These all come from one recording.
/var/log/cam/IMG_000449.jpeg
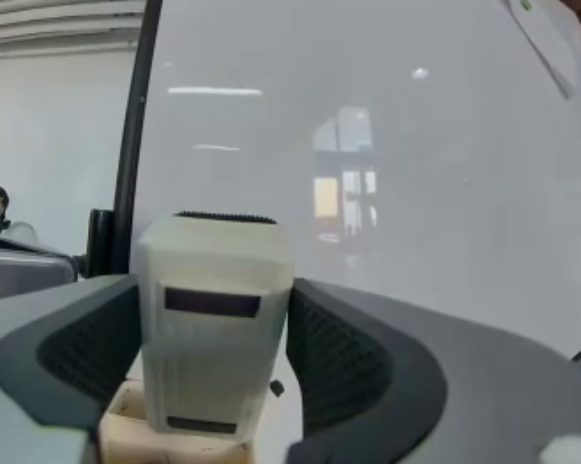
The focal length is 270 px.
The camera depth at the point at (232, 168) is 25 cm.
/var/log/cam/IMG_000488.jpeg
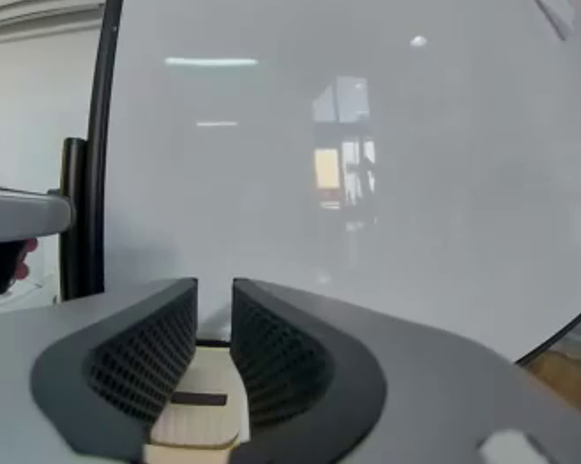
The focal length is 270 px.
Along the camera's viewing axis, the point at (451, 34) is 27 cm out.
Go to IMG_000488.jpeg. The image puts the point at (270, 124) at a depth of 23 cm.
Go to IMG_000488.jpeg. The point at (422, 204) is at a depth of 29 cm.
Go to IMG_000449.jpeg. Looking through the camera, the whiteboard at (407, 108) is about 30 cm away.
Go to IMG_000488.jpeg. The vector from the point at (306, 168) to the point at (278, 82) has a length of 9 cm.
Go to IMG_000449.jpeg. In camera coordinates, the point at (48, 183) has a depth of 163 cm.
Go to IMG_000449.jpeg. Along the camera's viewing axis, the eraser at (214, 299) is 9 cm out.
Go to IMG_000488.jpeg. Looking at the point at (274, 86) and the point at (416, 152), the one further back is the point at (416, 152).
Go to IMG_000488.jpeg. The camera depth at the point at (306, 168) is 24 cm.
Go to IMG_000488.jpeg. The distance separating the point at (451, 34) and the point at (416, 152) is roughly 18 cm.
